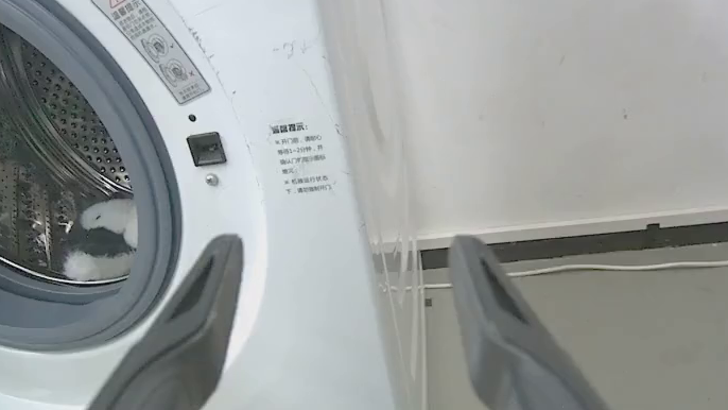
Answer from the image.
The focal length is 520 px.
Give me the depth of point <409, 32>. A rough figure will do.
Close to 0.80 meters.
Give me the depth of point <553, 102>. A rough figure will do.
Close to 0.82 meters.
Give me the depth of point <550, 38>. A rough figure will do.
Close to 0.78 meters.
